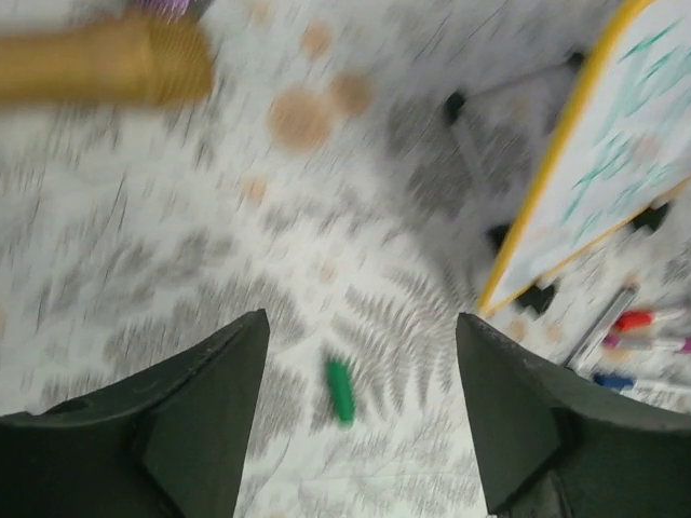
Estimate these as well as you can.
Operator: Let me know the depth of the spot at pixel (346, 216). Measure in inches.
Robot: I'd say 11.9in.
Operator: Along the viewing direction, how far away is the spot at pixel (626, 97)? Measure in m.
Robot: About 0.202m from the camera.
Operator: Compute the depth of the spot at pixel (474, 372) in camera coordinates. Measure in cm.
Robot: It's about 11.9cm away.
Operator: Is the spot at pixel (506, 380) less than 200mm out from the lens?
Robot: yes
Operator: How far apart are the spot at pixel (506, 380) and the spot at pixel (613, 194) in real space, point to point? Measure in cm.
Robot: I'd say 26.5cm.
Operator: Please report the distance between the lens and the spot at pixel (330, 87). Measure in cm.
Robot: Approximately 30.0cm.
